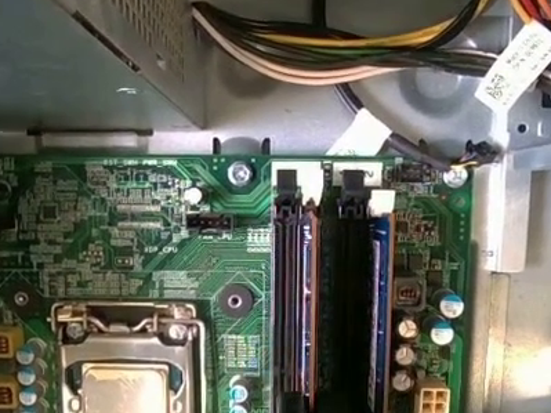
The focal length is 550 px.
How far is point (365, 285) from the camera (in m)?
0.165
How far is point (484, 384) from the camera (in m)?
0.206
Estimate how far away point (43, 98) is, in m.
0.128
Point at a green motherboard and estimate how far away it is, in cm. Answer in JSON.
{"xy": [49, 321], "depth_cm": 19.1}
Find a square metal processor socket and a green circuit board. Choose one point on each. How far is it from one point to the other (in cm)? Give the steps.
Square metal processor socket: pixel (124, 397), depth ≈ 18.9 cm
Green circuit board: pixel (76, 229), depth ≈ 18.7 cm
Offset across the image ≈ 6.0 cm
Depth offset = 18.9 - 18.7 = 0.2 cm
Distance = sqrt(offset across the image^2 + depth offset^2) = sqrt(6.0^2 + 0.2^2) = 6.0 cm
